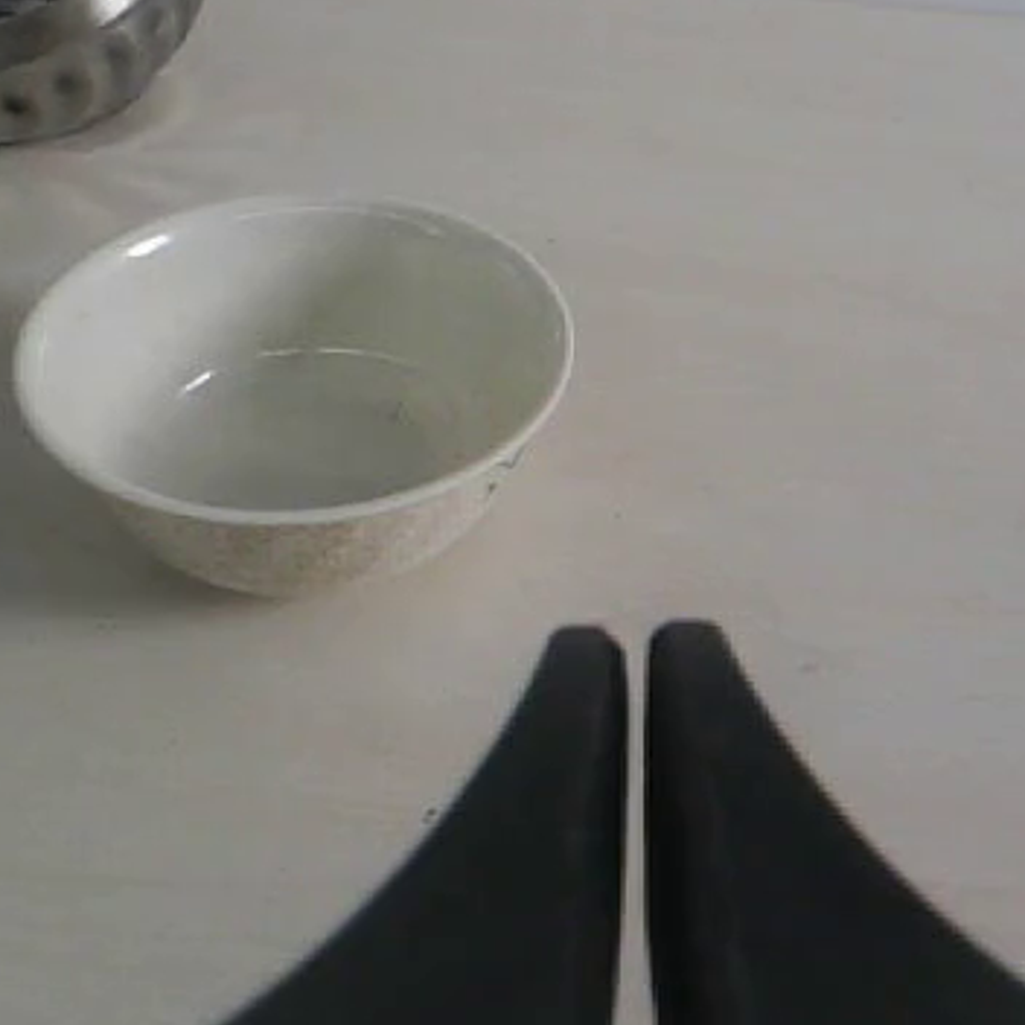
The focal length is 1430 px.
Prompt: Tell me if the white bowl would slide into a 20 centimetres opening without touching the sides.
Response: yes

Prompt: depth from camera for the white bowl
[centimetres] Digits only.
Response: 39.9

